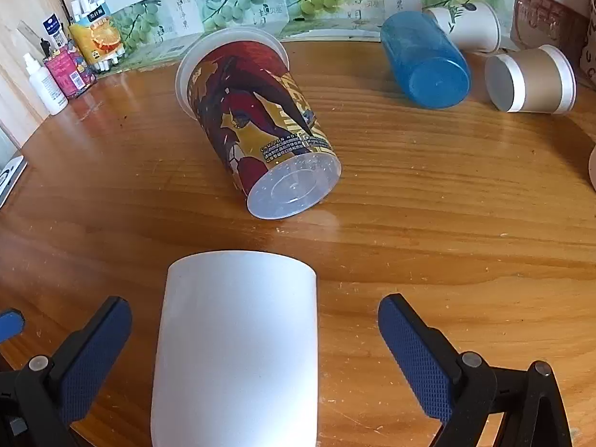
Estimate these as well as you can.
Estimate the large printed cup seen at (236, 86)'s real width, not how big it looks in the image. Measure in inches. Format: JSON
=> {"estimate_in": 2.4}
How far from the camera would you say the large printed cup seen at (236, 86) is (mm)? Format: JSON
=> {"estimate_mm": 157}
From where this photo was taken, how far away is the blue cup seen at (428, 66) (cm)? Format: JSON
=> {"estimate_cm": 17.6}
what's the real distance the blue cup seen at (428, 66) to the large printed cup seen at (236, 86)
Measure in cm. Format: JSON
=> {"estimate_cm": 14.7}
